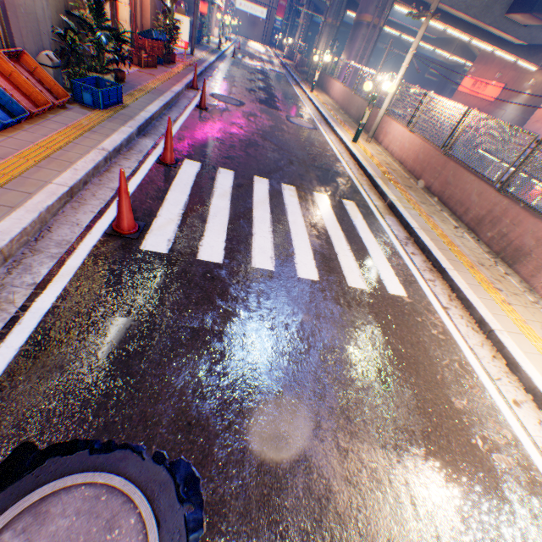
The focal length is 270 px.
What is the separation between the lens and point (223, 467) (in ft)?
6.76

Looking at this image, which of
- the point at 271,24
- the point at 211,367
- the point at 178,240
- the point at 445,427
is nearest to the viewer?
the point at 211,367

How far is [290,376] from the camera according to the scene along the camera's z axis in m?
2.78

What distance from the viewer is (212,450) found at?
212cm

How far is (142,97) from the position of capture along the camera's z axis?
747 cm

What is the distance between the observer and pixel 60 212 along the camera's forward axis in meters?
3.55

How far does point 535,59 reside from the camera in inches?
898

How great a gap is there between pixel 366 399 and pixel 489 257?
5.29 meters

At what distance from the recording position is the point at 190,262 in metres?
3.59

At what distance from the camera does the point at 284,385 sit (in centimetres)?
268

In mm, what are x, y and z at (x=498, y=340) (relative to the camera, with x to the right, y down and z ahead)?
(3292, 1012, 3924)

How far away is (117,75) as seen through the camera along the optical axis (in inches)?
288

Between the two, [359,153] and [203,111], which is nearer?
[203,111]

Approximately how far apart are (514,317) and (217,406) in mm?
4957

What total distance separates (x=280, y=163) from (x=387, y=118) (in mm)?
7264

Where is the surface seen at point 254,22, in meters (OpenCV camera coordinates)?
(-3.34, -50.27, 54.81)

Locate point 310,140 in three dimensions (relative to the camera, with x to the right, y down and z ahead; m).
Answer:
(1.46, -4.86, 10.07)

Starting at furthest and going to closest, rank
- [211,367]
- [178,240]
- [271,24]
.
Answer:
[271,24], [178,240], [211,367]

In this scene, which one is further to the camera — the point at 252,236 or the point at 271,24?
the point at 271,24

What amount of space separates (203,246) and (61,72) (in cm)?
552

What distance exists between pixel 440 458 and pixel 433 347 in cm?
146

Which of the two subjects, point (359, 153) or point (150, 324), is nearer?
point (150, 324)

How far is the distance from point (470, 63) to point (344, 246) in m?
45.7
